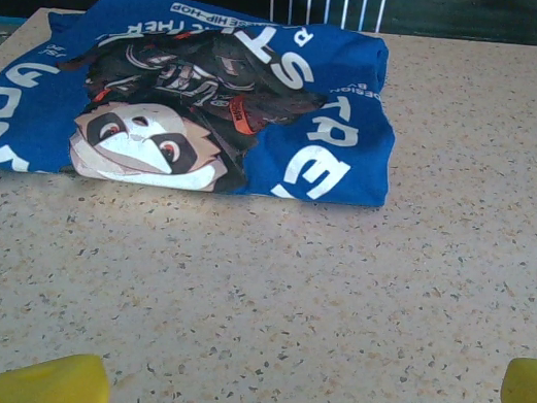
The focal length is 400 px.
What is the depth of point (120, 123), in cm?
21.2
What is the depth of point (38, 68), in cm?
24.9
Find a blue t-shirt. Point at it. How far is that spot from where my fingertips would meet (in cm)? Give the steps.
Where the fingertips would meet: at (303, 378), depth ≈ 9.3 cm
Blue t-shirt: at (155, 88), depth ≈ 23.7 cm
Forward = object depth - fingertip depth = 23.7 - 9.3 = 14.4 cm
Right of the fingertips ≈ -8.6 cm
Down from the fingertips ≈ -11.9 cm
Straight-line distance = sqrt(forward^2 + right^2 + down^2) = sqrt(14.4^2 + (-8.6)^2 + (-11.9)^2) = 20.6 cm
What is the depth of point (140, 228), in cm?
21.7
